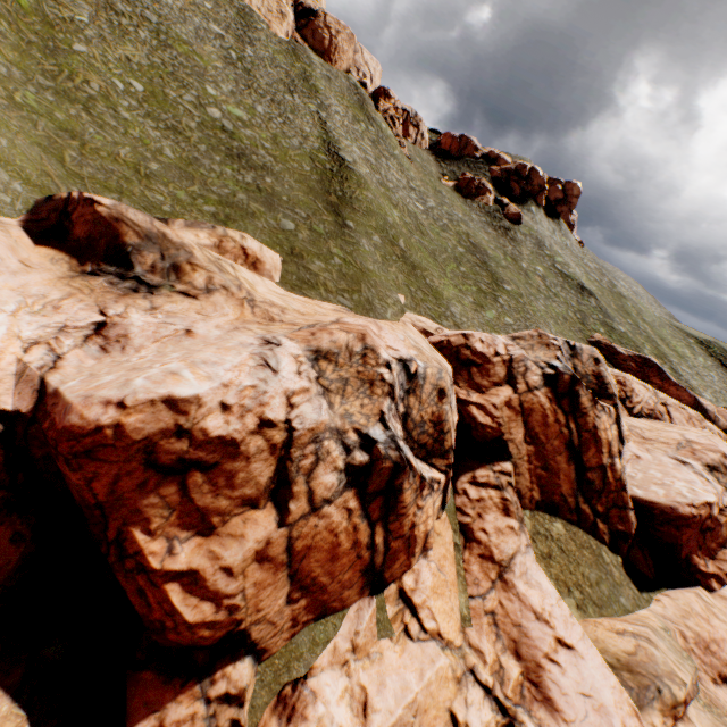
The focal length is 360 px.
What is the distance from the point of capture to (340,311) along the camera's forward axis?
69.4 feet

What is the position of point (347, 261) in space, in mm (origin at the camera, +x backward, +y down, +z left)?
(-28047, -7844, 1271)

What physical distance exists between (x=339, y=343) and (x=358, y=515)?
6.09 meters

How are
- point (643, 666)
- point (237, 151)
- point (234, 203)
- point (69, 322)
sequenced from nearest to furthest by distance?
point (69, 322) < point (643, 666) < point (234, 203) < point (237, 151)

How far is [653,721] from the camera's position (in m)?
13.6

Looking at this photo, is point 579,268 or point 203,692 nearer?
point 203,692

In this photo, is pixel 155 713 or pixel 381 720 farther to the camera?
pixel 381 720

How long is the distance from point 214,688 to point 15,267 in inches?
605

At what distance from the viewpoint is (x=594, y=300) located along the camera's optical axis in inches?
2131

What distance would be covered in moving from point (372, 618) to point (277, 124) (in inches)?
1604

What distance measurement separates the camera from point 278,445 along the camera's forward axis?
10.6 metres

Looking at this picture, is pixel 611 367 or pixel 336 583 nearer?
pixel 336 583

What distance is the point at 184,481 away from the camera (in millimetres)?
9430

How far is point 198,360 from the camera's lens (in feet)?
34.7

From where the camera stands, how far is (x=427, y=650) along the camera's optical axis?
13219 mm

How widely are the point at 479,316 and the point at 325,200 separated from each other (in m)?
17.8

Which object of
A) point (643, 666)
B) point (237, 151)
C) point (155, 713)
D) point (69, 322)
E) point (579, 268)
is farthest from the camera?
point (579, 268)

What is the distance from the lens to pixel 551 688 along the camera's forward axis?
13.1 metres

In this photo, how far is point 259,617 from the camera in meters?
10.3

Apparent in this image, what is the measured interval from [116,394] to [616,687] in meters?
19.8

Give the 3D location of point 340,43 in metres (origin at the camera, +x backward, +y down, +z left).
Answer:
(-53.25, -46.84, 3.41)

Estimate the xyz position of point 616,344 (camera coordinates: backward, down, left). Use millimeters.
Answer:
(-48531, -2502, -33744)

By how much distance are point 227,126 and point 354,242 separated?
14.6 metres
